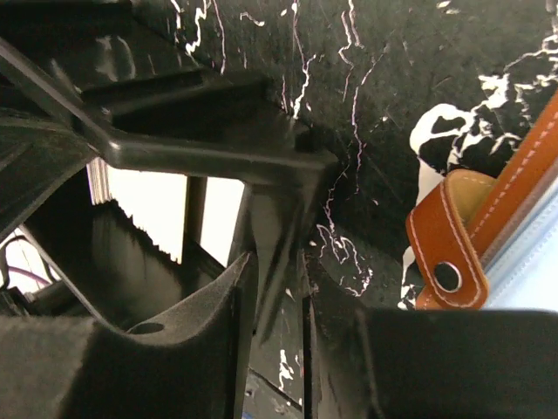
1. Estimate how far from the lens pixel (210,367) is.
3.0 inches
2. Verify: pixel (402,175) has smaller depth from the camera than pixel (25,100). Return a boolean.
true
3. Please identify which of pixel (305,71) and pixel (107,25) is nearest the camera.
pixel (305,71)
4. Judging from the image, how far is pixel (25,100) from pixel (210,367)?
6.4 inches
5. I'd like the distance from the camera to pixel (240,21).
6.2 inches
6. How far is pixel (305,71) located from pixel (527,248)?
3.9 inches
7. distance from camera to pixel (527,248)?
4.3 inches
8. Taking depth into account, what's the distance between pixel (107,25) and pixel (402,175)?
6.1 inches
